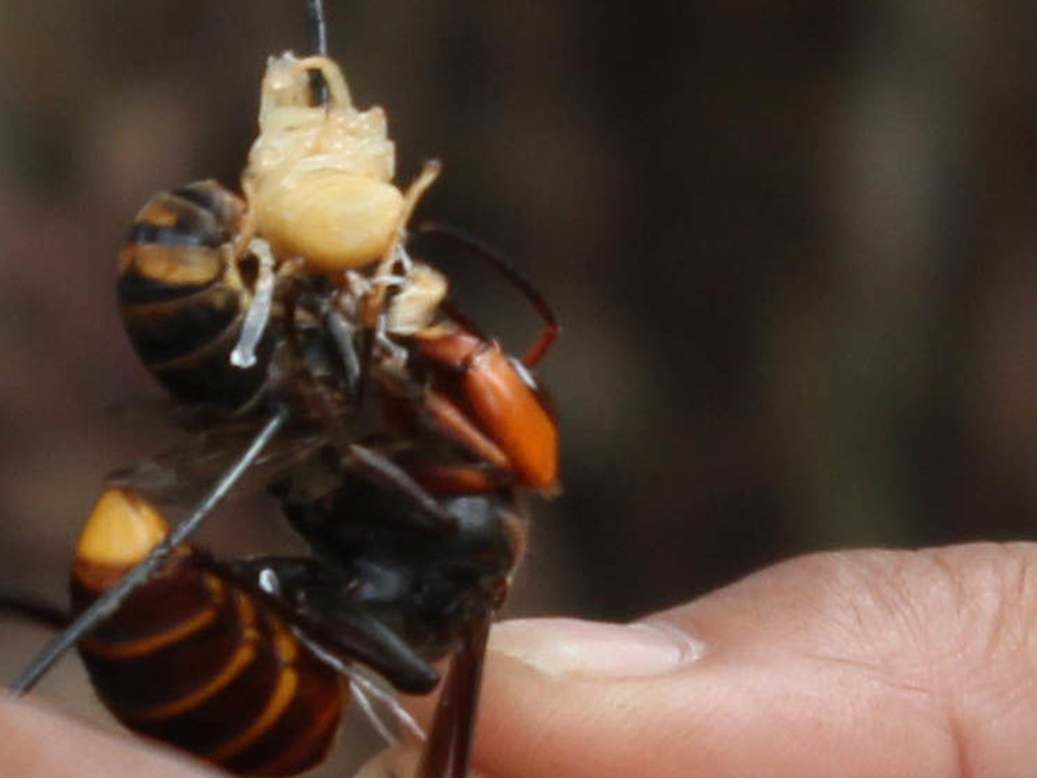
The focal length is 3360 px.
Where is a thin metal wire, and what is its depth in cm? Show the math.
Position in the image: (143, 566)
Endpoints: (14, 693), (286, 414)
Size in the image = √((286 - 14)² + (693 - 414)²) = 390 px
Physical size ≈ 2.4 cm
Distance = focal length · physical size / size in the image = 3360 · 2.4 / 390 = 20.7 cm
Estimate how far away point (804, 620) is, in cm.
27.0
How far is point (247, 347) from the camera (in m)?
0.209
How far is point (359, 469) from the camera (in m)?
0.221
